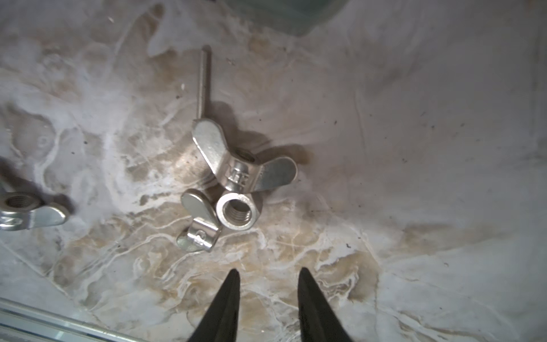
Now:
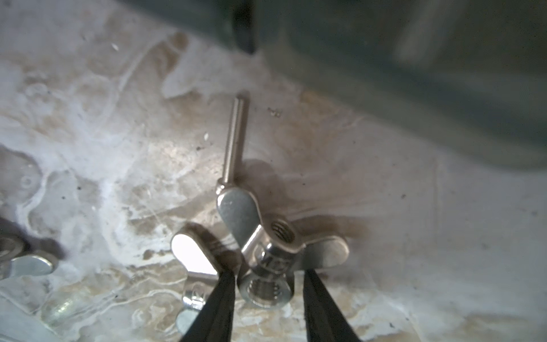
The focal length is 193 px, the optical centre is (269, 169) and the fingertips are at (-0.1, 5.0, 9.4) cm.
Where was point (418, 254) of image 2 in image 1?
[355, 174]
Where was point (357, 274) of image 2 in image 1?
[312, 198]
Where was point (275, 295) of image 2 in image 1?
[246, 218]
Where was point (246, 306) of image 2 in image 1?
[228, 242]
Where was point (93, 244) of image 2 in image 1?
[98, 195]
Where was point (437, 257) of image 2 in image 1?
[371, 175]
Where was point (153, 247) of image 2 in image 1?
[147, 192]
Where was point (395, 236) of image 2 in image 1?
[335, 159]
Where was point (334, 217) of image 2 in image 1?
[287, 147]
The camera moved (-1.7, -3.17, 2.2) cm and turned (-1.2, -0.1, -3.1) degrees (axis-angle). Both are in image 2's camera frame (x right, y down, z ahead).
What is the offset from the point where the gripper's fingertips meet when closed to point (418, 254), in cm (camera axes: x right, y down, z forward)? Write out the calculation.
Same point in image 1: (355, 174)
Lens distortion: small
Without the rotation = (355, 174) rotated by (1.2, 0.1, 3.1) degrees = (355, 175)
Disparity in y = 175 - 254 = -79 px
Pixels from centre = 175 - 169 = 6 px
Depth = (focal length * move down - pixels from centre * move ahead) / disparity = (193 * (-3.17) - 6 * 2.2) / (-79) = (-611.81 - 13.2) / (-79) = -625.01 / (-79) = 7.9 cm
Right of the camera: about 6.1 cm
Down from the camera: about 3.3 cm
From the fingertips = (right, down, depth) - fingertips = (6.1, 3.3, 7.9) - (-0.1, 5.0, 9.4) = (6.2, -1.7, -1.5) cm
Is that point where the fingertips would close? no
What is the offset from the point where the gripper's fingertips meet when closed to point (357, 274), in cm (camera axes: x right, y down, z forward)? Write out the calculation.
Same point in image 1: (312, 198)
Lens distortion: small
Without the rotation = (312, 198) rotated by (1.2, 0.1, 3.1) degrees = (311, 196)
Disparity in y = 196 - 274 = -78 px
Pixels from centre = 196 - 169 = 27 px
Depth = (focal length * move down - pixels from centre * move ahead) / disparity = (193 * (-3.17) - 27 * 2.2) / (-78) = (-611.81 - 59.4) / (-78) = -671.21 / (-78) = 8.6 cm
Right of the camera: about 3.9 cm
Down from the camera: about 4.4 cm
From the fingertips = (right, down, depth) - fingertips = (3.9, 4.4, 8.6) - (-0.1, 5.0, 9.4) = (4.0, -0.6, -0.8) cm
Is that point where the fingertips would close? maybe
